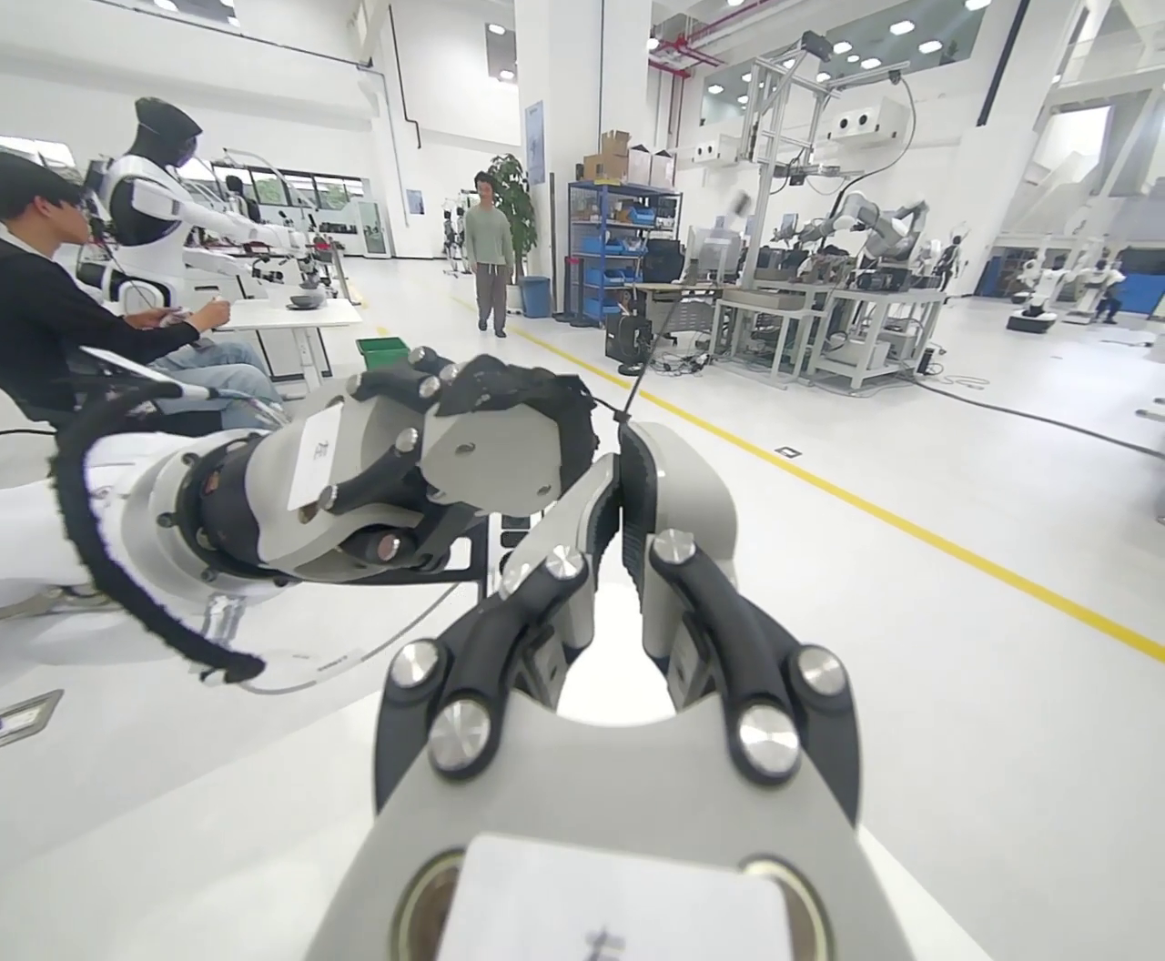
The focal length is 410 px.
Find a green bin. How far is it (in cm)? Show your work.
Location: (382, 350)
Endpoints: (362, 355), (406, 345)
Span in pixels = √((406 − 362)² + (355 − 345)²) = 45 px
True span ≈ 23.5 cm
Depth = focal length × true span ÷ span in pixels = 410 × 23.5 ÷ 45 = 214.1 cm
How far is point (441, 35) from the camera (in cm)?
544.1
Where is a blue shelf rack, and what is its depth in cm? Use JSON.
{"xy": [619, 246], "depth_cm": 452.8}
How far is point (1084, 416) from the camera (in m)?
3.216
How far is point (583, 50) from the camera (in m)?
4.003
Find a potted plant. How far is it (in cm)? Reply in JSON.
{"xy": [514, 195], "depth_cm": 475.7}
